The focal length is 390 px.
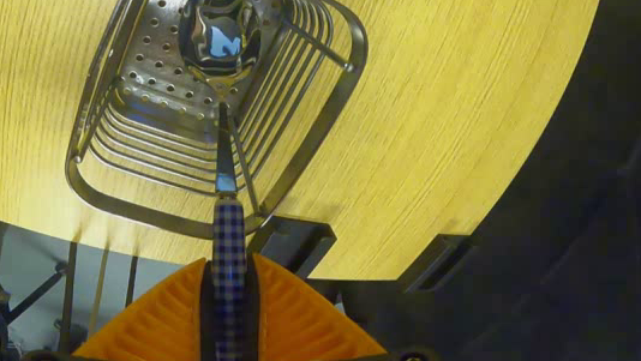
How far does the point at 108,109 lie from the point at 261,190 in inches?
4.62

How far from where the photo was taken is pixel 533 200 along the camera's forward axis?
13.64 inches

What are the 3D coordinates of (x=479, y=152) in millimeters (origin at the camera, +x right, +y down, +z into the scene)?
(134, -20, 312)

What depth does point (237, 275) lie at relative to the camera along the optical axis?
0.412 feet

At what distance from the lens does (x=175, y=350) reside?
87 millimetres

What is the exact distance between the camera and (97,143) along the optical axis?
211mm

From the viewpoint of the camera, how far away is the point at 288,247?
0.30 metres

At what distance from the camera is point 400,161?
11.37 inches

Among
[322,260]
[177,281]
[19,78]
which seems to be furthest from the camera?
[322,260]

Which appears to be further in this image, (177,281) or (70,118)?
(70,118)

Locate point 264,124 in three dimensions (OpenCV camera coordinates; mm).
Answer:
(-33, -38, 228)

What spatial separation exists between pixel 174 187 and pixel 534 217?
326 mm

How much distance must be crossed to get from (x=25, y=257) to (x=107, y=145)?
1.27 m

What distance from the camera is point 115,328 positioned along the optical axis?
0.09 meters

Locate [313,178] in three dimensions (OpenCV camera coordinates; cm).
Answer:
(-0.4, -0.2, 27.4)

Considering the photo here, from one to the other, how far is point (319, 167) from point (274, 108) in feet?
0.21

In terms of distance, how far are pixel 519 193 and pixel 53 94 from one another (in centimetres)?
39.5

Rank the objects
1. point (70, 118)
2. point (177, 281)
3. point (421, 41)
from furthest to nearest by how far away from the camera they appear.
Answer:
point (421, 41)
point (70, 118)
point (177, 281)

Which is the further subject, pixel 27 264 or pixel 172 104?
pixel 27 264

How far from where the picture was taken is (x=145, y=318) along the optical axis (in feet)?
0.33

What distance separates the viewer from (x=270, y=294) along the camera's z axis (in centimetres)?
12.2

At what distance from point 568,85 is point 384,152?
20.4cm

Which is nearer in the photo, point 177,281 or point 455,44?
point 177,281
